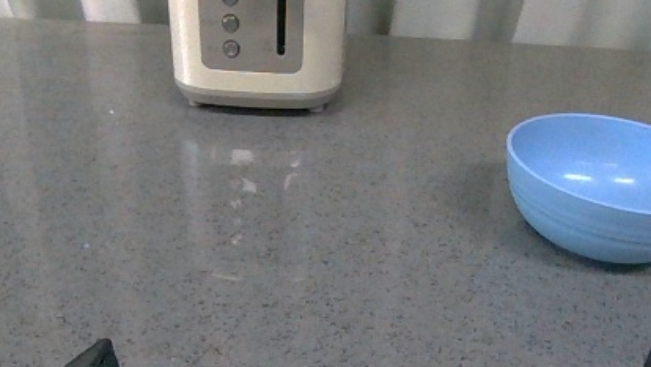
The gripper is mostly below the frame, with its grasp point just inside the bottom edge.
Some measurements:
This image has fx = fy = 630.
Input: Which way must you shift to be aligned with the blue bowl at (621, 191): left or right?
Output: Right.
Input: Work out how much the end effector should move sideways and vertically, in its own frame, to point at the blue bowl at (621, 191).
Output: Right: 20.2 cm, down: 12.1 cm.
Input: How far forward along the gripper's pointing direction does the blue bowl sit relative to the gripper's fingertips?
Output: 30.7 cm.
